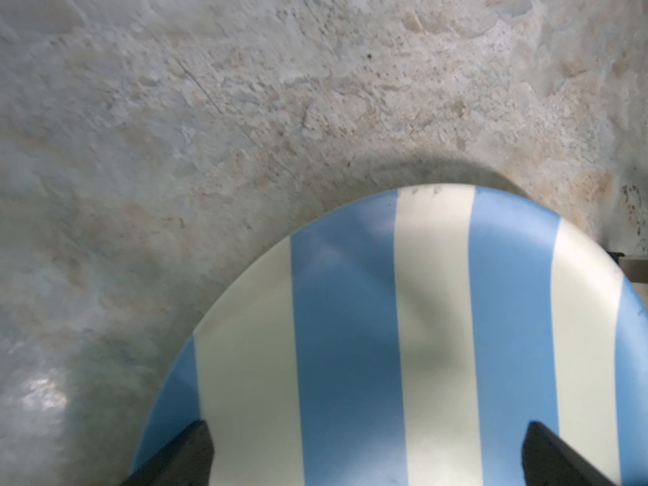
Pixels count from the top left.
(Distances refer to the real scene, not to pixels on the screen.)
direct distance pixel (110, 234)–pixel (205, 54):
5 centimetres
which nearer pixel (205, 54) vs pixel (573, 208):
Pixel (205, 54)
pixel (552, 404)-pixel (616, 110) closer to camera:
Pixel (552, 404)
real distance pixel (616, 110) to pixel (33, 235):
25 centimetres
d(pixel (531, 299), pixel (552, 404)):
4 centimetres
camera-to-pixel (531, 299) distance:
12 centimetres
